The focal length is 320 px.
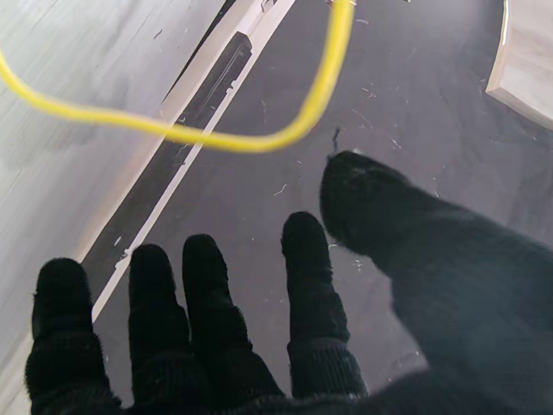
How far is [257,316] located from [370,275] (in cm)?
20.4

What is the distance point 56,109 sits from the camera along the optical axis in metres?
0.26

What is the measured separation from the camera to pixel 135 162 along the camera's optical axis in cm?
48.0

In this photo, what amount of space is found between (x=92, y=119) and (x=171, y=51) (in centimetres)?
18.6

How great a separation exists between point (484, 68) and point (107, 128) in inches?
29.58

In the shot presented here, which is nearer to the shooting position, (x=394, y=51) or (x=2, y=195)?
(x=2, y=195)

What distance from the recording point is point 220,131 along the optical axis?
535 millimetres

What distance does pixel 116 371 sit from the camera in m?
0.43

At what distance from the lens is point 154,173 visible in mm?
494

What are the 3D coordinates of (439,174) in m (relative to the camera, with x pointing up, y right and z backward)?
(0.060, 0.296, -0.600)

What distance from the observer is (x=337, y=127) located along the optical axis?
1.914 ft

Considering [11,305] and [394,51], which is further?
[394,51]

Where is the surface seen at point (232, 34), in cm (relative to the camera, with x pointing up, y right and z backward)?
(32.6, -8.4, -58.8)

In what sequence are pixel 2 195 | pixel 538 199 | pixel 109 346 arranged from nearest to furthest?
1. pixel 2 195
2. pixel 109 346
3. pixel 538 199

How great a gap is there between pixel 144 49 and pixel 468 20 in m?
0.73

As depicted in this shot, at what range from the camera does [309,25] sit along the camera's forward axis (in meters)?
0.64

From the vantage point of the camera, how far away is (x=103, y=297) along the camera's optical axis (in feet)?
1.46

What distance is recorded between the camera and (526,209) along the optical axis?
617 millimetres

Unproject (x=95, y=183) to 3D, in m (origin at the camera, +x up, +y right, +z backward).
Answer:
(0.032, -0.235, -0.389)

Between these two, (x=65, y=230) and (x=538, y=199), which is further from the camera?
(x=538, y=199)

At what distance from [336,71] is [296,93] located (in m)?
0.10

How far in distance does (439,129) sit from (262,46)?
37.3cm

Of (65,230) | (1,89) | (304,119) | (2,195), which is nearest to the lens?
(1,89)
